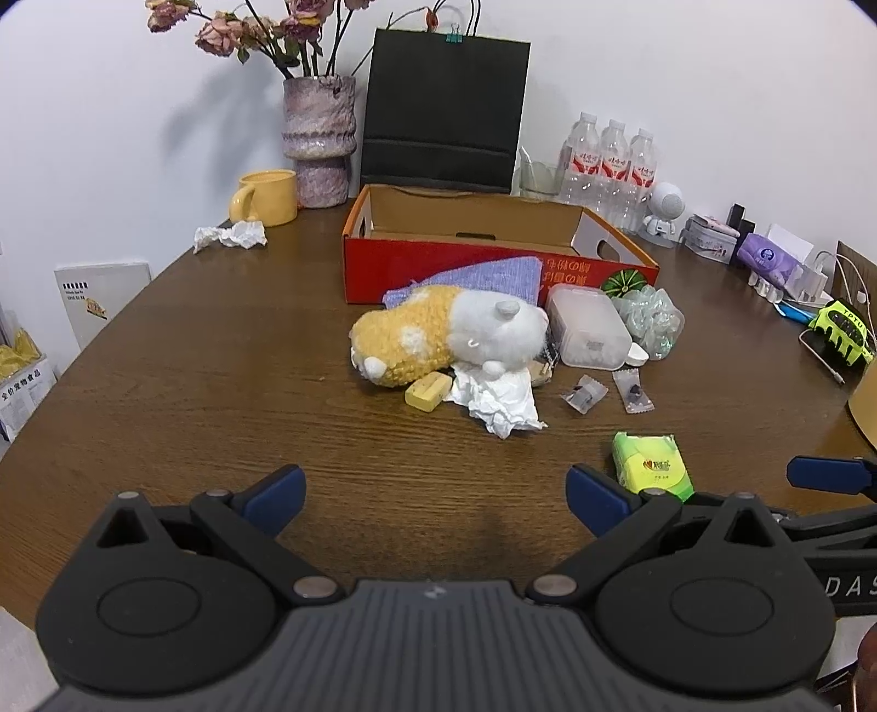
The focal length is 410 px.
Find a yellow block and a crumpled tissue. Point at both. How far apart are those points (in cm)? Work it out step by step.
Yellow block: at (427, 389), depth: about 28.9 cm
Crumpled tissue: at (501, 396), depth: about 27.1 cm
Gap across the image: about 5.0 cm
Depth gap = 28.9 - 27.1 = 1.8 cm
Distance = sqrt(gap across the image^2 + depth gap^2) = sqrt(5.0^2 + 1.8^2) = 5.3 cm
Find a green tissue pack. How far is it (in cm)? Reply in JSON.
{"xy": [652, 465], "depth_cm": 23.5}
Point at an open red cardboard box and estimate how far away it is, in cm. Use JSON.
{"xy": [438, 269], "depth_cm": 38.0}
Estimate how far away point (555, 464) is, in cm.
26.0
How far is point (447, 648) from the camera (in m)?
0.046
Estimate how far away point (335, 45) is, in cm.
47.9
